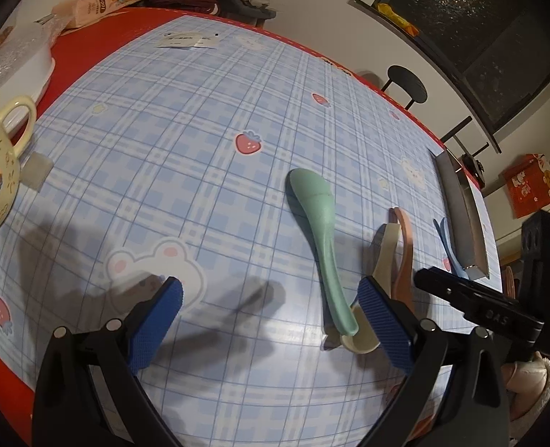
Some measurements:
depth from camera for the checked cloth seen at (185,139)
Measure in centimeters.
17 centimeters
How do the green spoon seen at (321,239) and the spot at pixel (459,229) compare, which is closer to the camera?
the green spoon seen at (321,239)
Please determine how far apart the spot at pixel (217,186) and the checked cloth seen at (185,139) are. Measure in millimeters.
55 millimeters
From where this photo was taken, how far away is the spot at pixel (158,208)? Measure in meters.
0.14 meters
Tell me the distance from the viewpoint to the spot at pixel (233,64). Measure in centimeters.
24 centimeters
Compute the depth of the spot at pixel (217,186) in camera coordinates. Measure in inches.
7 inches
